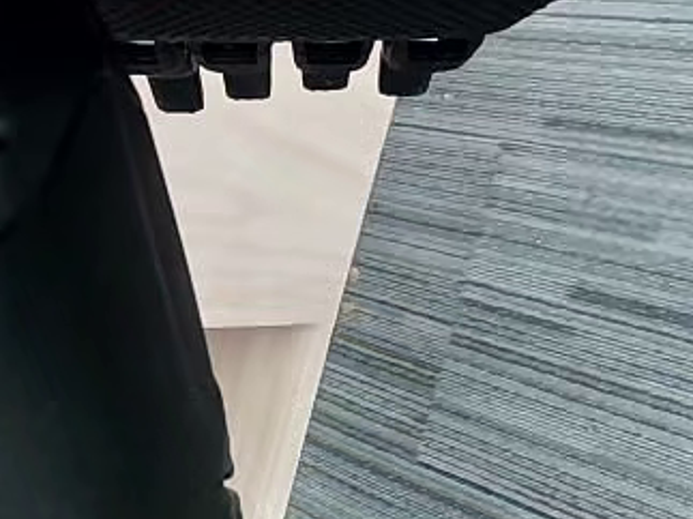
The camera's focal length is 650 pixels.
How much distance separates the camera from the spot at pixel 316,247? Answer in a sentence.
In this image, the depth of the spot at pixel 316,247 is roughly 0.593 m.
How much distance separates the camera from the spot at pixel 172,425? Answer in a sentence.
In this image, the depth of the spot at pixel 172,425 is roughly 0.072 m.
How much distance separates the camera from the spot at pixel 357,445? Answer in a sentence.
In this image, the depth of the spot at pixel 357,445 is roughly 0.652 m.
How much distance separates the camera from the spot at pixel 207,408? Answer in a sentence.
In this image, the depth of the spot at pixel 207,408 is roughly 0.082 m.
How much distance separates the camera from the spot at pixel 481,369? Answer in a sentence.
In this image, the depth of the spot at pixel 481,369 is roughly 0.604 m.
How much distance separates the camera from the spot at pixel 627,434? Answer in a sentence.
In this image, the depth of the spot at pixel 627,434 is roughly 0.549 m.
Checking: how far is the spot at pixel 172,425 from the spot at pixel 207,408? Answer in a sentence.
The distance from the spot at pixel 172,425 to the spot at pixel 207,408 is 0.010 m.
